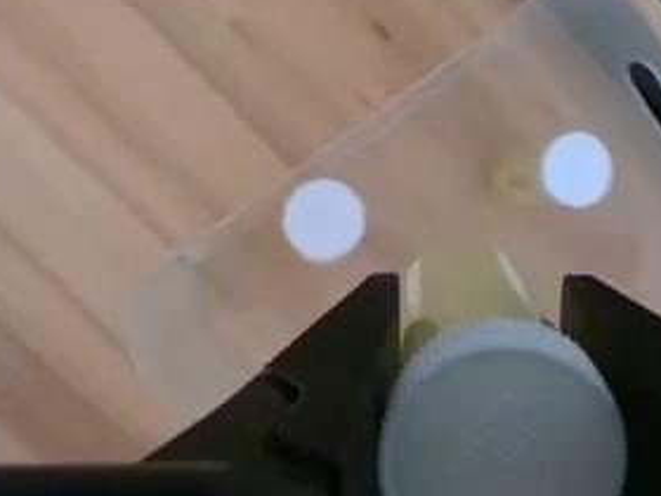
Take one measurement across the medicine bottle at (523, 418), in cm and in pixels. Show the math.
Real size ≈ 2.4 cm
Edge pixels: (389, 397), (625, 434)
Size in the image = √((625 - 389)² + (434 - 397)²) = 239 px
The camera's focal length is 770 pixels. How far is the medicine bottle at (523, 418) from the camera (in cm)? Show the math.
Distance = focal length · real size / size in the image = 770 · 2.4 / 239 = 7.7 cm
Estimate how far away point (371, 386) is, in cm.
7.4
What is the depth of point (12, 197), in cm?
28.9
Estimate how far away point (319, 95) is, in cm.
31.6
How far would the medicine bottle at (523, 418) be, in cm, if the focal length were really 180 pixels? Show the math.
Distance = focal length · real size / size in the image = 180 · 2.4 / 239 = 1.8 cm
